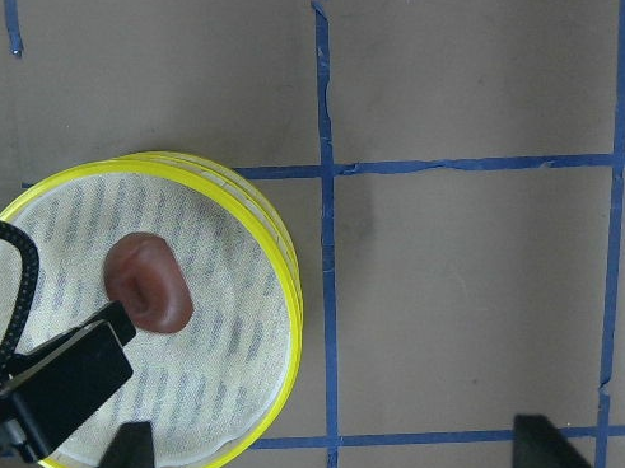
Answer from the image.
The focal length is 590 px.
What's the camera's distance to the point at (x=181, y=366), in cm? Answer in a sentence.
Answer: Relative to the camera, the point at (x=181, y=366) sits at a depth of 41.3 centimetres.
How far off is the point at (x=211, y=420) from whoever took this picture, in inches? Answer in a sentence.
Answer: In camera coordinates, the point at (x=211, y=420) has a depth of 16.5 inches.
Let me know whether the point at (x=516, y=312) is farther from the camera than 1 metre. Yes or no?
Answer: no
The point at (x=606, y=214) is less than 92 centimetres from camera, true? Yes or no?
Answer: yes
